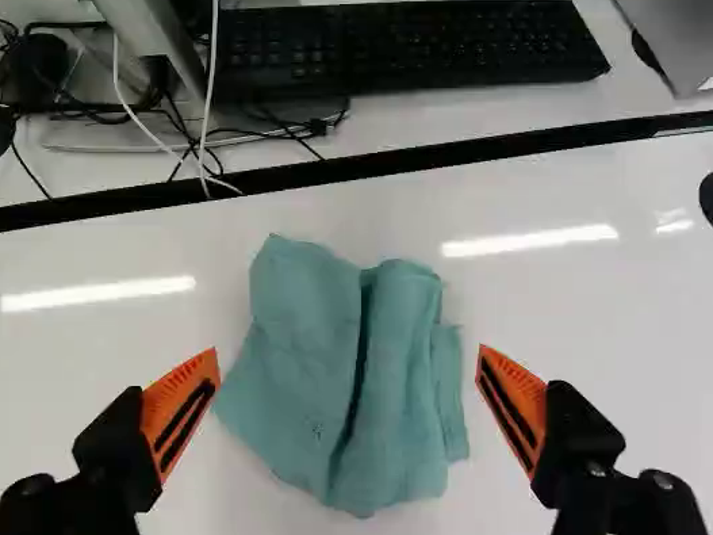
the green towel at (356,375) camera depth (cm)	27
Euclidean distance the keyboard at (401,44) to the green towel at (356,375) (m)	0.35
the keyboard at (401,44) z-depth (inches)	14
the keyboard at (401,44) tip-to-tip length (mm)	424
